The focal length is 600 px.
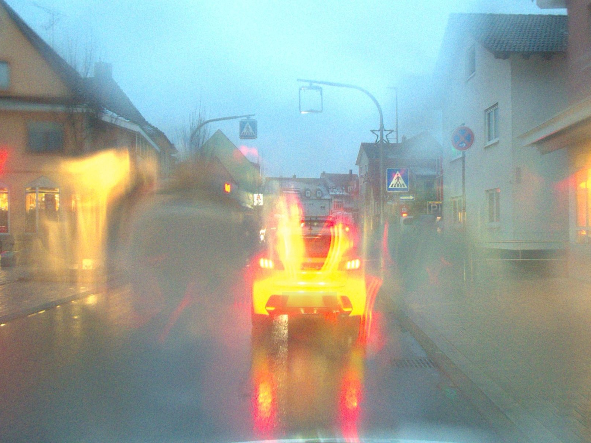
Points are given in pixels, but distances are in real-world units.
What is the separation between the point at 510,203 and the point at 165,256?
14.8 m

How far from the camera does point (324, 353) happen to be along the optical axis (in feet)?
26.6

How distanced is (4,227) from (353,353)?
28456 mm

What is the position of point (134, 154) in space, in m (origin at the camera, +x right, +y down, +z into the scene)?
(-8.68, -3.43, 32.58)

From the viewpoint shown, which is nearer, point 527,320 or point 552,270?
point 527,320

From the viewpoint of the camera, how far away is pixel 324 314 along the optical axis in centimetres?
809

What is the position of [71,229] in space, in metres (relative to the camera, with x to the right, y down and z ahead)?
(-10.00, 0.35, 27.09)

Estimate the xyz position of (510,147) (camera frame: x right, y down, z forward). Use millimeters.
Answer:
(6928, -2292, 18945)

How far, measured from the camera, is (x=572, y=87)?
1431 centimetres

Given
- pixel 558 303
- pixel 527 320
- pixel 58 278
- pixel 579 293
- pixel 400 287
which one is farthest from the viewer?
pixel 58 278

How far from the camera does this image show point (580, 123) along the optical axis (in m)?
11.9

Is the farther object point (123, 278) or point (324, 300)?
point (123, 278)

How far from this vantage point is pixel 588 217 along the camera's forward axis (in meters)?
13.4

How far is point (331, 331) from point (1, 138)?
2911 cm

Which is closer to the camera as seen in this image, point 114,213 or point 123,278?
point 123,278

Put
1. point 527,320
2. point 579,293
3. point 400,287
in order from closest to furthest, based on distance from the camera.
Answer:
point 527,320
point 579,293
point 400,287

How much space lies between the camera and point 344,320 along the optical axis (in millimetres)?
8129

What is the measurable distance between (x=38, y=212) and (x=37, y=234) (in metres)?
1.09

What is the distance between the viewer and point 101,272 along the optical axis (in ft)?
56.3

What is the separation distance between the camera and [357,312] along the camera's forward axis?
26.8ft

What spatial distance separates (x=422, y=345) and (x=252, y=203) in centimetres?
4286

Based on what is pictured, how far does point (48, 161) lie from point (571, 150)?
2667cm

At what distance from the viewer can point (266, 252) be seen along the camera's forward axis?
8634 mm
